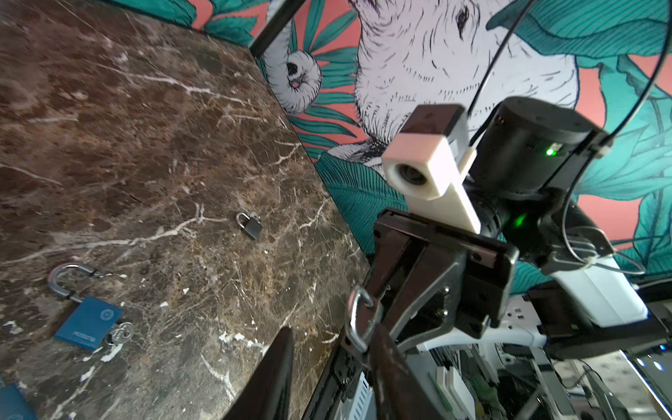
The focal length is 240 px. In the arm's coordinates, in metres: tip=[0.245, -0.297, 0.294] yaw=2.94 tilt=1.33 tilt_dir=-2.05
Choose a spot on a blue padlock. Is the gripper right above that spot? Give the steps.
Blue padlock: pixel (85, 328)
Where the gripper would land: (114, 397)
Error right in the image ≈ -0.052 m
Error up in the image ≈ 0.044 m
Image right, in the arm's axes = (cos(yaw), sin(yaw)) = (cos(2.94), sin(2.94)) = (-0.980, 0.200)
Image up, in the arm's axes = (-sin(yaw), cos(yaw)) = (-0.200, -0.980)
Move = error right × image right + error up × image up = -0.052 × (-0.980, 0.200) + 0.044 × (-0.200, -0.980) = (0.042, -0.054) m
Goal = tip + move = (0.245, -0.297) + (0.042, -0.054) = (0.287, -0.351) m
Distance to move = √(0.042² + (-0.054)²) = 0.068 m
Lined up (within 0.02 m)? 0.068 ≥ 0.02, so no
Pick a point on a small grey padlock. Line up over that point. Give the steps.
Small grey padlock: pixel (250, 226)
Where the gripper would land: (114, 397)
Error right in the image ≈ 0.086 m
Error up in the image ≈ 0.234 m
Image right, in the arm's axes = (cos(yaw), sin(yaw)) = (cos(2.94), sin(2.94)) = (-0.980, 0.200)
Image up, in the arm's axes = (-sin(yaw), cos(yaw)) = (-0.200, -0.980)
Move = error right × image right + error up × image up = 0.086 × (-0.980, 0.200) + 0.234 × (-0.200, -0.980) = (-0.131, -0.212) m
Goal = tip + move = (0.245, -0.297) + (-0.131, -0.212) = (0.114, -0.509) m
Distance to move = √((-0.131)² + (-0.212)²) = 0.249 m
Lined up to begin with (within 0.02 m)? 0.249 ≥ 0.02, so no
